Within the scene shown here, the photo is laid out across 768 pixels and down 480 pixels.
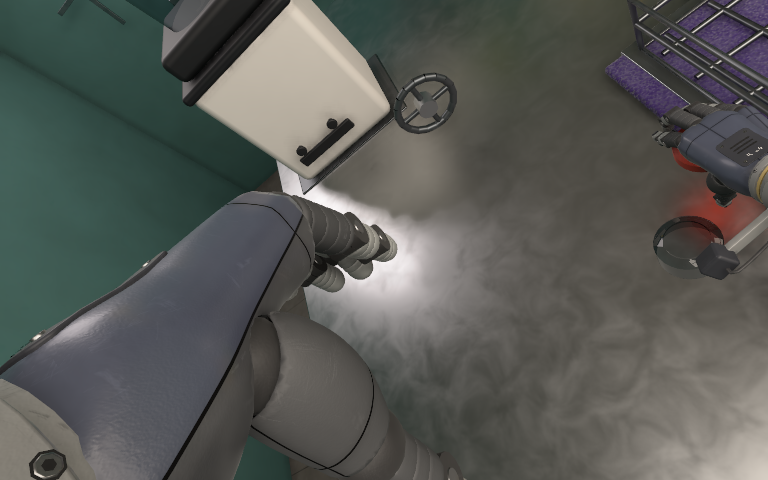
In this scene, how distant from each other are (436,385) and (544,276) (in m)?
0.255

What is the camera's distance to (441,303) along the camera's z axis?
2.607 ft

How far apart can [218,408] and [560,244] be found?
0.704 m

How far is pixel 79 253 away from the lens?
1781 millimetres

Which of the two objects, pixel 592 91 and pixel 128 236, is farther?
pixel 128 236

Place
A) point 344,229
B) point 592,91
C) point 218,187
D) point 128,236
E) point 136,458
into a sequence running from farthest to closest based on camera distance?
point 218,187, point 128,236, point 592,91, point 344,229, point 136,458

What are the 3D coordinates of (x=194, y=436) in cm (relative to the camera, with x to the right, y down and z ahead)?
(-3.1, 3.2, 7.1)

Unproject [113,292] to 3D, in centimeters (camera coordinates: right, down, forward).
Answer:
(-5.5, 1.1, 8.9)

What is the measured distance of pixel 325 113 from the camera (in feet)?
3.352

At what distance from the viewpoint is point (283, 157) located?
3.541ft

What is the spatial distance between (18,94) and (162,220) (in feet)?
2.687

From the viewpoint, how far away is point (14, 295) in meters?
1.492

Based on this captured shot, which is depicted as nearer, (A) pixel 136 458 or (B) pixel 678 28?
(A) pixel 136 458

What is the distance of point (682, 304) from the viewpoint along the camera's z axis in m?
0.577

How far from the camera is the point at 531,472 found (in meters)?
0.605

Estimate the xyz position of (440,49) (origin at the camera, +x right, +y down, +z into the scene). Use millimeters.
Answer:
(139, -469, 1076)

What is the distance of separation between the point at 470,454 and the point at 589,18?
81.9 cm

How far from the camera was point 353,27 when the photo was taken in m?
1.370

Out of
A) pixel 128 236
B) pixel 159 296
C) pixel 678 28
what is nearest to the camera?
pixel 159 296

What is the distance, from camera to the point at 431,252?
2.797 feet

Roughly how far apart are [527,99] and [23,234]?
1831mm

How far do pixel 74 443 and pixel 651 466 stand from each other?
646 millimetres

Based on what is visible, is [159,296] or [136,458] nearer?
[136,458]
